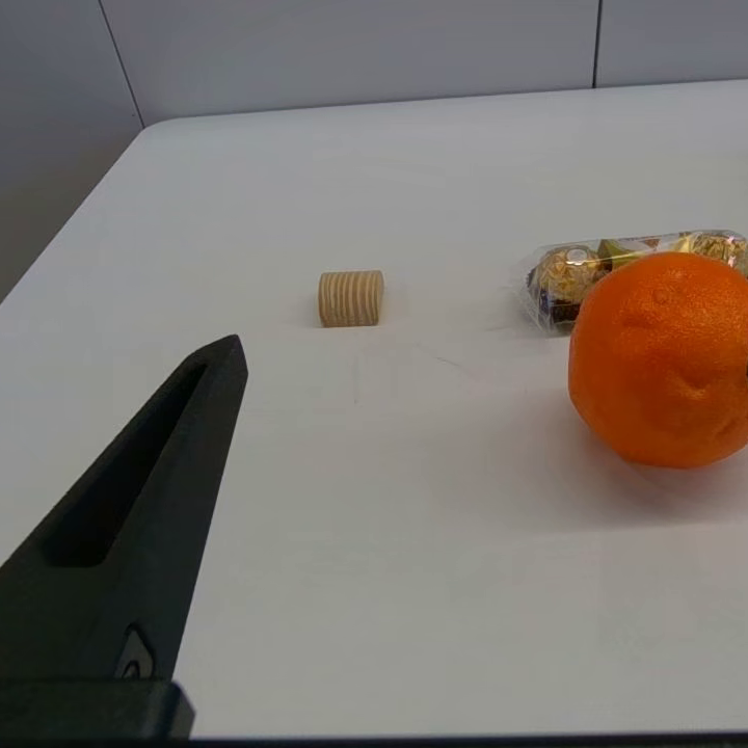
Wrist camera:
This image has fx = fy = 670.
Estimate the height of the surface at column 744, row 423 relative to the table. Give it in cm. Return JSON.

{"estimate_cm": 3.8}

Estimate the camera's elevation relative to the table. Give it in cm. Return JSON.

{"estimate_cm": 20.3}

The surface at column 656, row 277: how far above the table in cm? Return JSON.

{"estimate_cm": 7.5}

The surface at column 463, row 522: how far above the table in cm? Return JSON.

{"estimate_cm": 0.0}

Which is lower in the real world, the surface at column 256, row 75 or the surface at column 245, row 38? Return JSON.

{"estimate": "surface at column 256, row 75"}

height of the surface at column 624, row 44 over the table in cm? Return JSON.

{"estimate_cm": 3.4}

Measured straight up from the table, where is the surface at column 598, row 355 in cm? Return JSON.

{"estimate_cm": 5.4}

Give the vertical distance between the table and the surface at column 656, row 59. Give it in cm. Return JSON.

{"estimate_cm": 2.0}

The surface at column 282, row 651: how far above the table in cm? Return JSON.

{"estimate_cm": 0.0}

